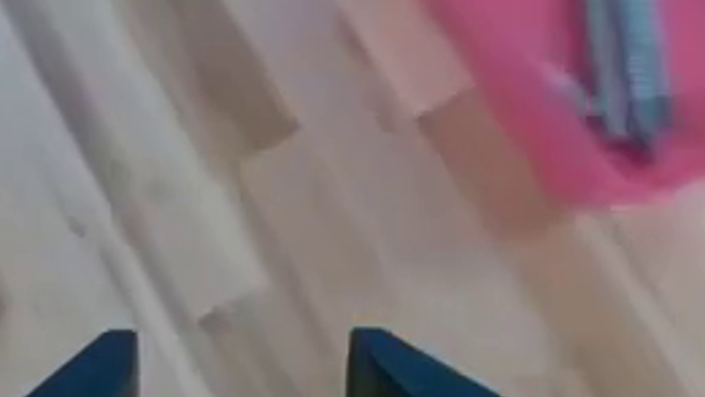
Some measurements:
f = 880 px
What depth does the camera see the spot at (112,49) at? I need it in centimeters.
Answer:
It's 37.6 cm away.
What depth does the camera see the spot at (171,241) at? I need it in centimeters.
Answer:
It's 36.0 cm away.
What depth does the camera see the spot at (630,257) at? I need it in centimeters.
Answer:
It's 38.7 cm away.
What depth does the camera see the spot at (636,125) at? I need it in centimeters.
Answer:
It's 39.8 cm away.
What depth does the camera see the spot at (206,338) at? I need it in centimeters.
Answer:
It's 35.3 cm away.
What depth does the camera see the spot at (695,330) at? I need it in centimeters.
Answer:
It's 38.4 cm away.
